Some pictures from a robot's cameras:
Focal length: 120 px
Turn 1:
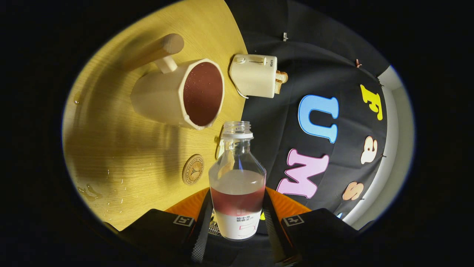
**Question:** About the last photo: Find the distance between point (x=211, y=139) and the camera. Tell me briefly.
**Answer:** Roughly 34.7 centimeters.

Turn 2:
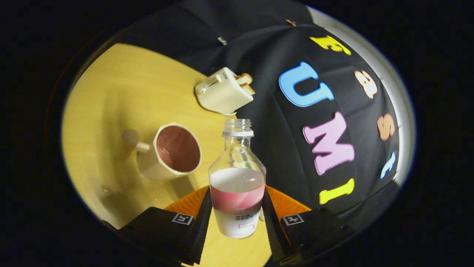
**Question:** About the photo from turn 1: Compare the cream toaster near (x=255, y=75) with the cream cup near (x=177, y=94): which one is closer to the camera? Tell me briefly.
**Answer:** The cream cup, by the look of it.

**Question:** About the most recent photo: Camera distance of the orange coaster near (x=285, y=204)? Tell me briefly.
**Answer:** I'd say 9.4 centimeters.

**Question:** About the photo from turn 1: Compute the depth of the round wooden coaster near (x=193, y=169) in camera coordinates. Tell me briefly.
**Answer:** Looks like 25.9 centimeters.

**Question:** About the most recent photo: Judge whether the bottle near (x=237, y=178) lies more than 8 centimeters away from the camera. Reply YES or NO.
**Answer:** YES

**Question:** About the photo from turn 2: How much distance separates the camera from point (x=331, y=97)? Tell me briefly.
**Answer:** The camera is 55.3 centimeters from point (x=331, y=97).

